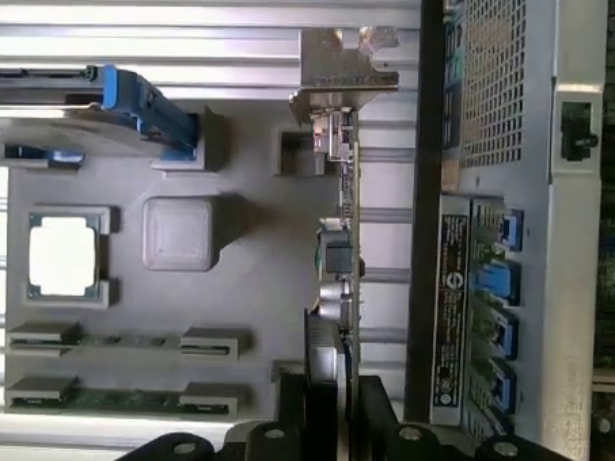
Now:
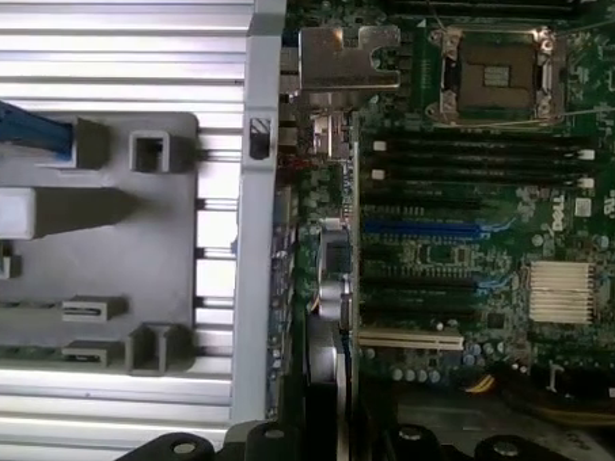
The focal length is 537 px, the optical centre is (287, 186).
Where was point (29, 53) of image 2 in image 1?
[125, 27]
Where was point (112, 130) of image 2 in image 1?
[234, 123]
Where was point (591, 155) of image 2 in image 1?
out of view
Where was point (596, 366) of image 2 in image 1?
out of view
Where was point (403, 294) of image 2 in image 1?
[606, 326]
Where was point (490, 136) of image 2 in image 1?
out of view
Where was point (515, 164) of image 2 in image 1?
out of view
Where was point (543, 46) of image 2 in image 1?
out of view
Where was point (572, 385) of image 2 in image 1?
out of view
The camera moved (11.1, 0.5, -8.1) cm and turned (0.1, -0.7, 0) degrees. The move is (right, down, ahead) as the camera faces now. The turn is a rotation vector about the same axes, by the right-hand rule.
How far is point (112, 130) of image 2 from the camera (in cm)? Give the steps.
In image 1: (234, 123)
Lens distortion: small
Corrected for the turn = (234, 123) rotated by (-0.1, 0.7, 0) degrees = (241, 124)
Parallax in x = 241 - 112 = 129 px
Pixels from centre = 241 - 287 = -46 px
Depth = (focal length · move right - pixels from centre · move ahead) / parallax = (537 · 11.1 - (-46) · (-8.1)) / 129 = (5960.7 - 372.6) / 129 = 5588.1 / 129 = 43.3 cm
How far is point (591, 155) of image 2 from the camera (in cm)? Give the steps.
In image 1: out of view, so can't triangulate
Estimated depth ≈ 37.5 cm
